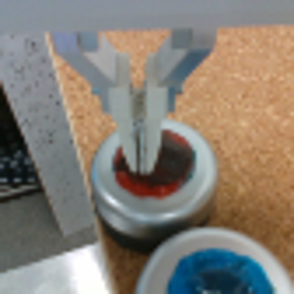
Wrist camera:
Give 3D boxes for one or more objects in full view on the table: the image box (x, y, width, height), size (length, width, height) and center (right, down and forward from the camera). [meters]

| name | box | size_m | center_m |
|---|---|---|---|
| silver metal jar | [91, 119, 126, 126] | [0.065, 0.058, 0.038] | [0.004, 0.024, 0.202] |

